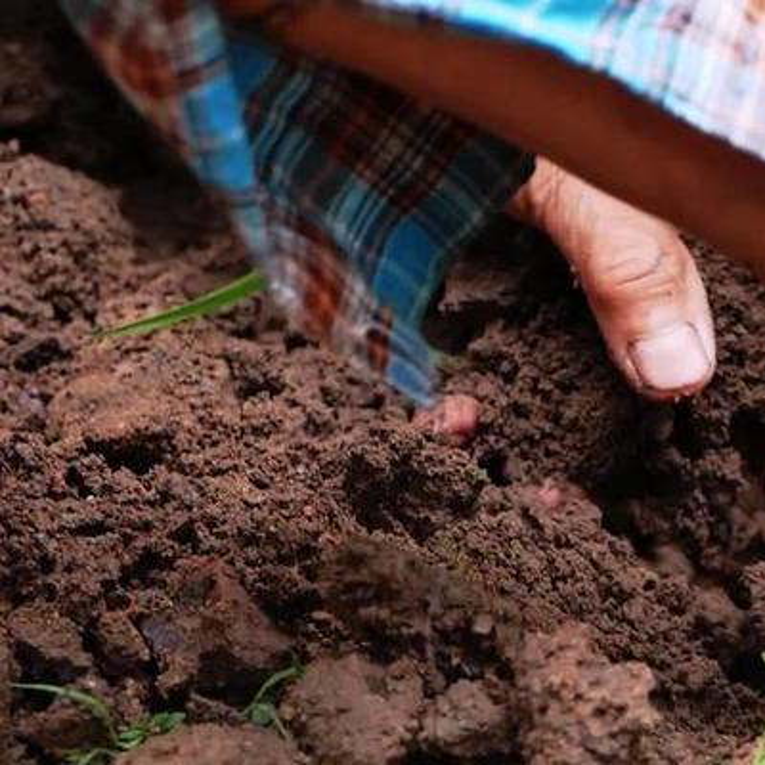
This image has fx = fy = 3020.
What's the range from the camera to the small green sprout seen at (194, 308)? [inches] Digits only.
27.0
